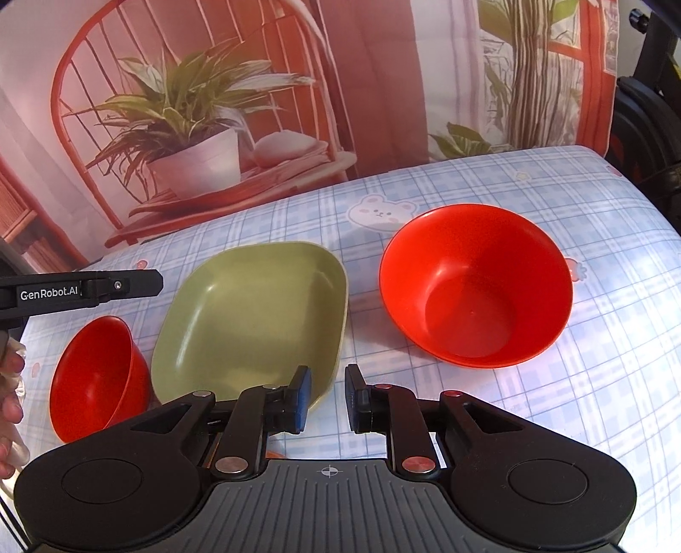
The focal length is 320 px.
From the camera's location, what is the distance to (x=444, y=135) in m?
0.404

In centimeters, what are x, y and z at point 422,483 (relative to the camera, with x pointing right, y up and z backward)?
(1.8, -3.5, -5.0)

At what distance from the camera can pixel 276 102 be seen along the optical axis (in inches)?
13.68

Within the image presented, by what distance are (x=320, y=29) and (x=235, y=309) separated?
0.326 meters

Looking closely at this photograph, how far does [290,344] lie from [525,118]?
0.478 m

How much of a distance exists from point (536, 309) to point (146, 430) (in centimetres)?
20.5

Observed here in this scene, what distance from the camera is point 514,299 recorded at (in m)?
0.194

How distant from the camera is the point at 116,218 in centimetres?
44.9

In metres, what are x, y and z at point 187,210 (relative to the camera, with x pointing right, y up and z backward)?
(-0.219, 0.135, -0.454)

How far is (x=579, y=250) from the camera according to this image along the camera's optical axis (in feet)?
0.673

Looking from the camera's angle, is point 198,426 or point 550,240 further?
point 550,240

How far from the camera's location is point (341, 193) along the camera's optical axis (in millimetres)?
323

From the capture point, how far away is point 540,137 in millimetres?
382

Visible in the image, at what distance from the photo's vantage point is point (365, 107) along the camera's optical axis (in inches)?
14.55

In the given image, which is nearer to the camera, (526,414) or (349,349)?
(526,414)

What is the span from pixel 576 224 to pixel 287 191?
0.381 metres

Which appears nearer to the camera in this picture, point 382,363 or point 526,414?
point 526,414
